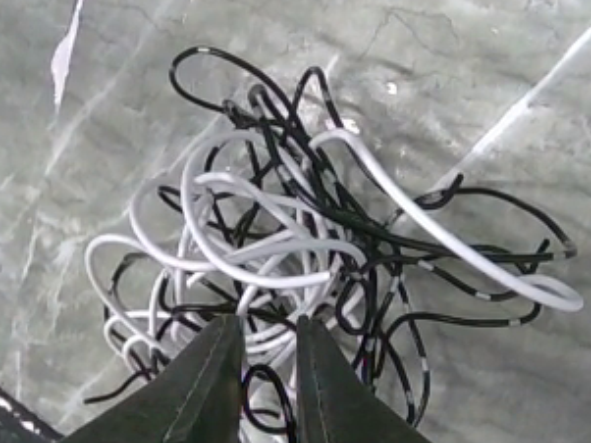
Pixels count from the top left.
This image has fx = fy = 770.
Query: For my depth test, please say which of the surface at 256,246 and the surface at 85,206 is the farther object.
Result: the surface at 85,206
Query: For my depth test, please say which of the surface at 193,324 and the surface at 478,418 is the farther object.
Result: the surface at 193,324
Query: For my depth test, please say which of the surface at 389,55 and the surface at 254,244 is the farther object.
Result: the surface at 254,244
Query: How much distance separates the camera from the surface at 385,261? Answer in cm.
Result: 17.6 cm
